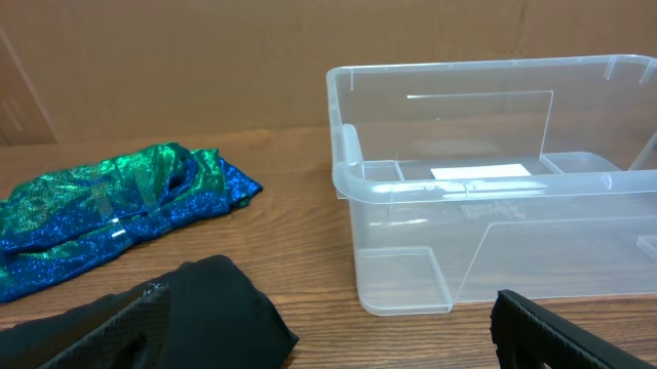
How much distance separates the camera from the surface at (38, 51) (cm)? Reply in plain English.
50.6cm, roughly.
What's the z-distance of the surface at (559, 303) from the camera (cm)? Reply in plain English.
26.6cm.
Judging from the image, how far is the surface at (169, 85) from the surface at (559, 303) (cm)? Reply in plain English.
Around 59.1cm.
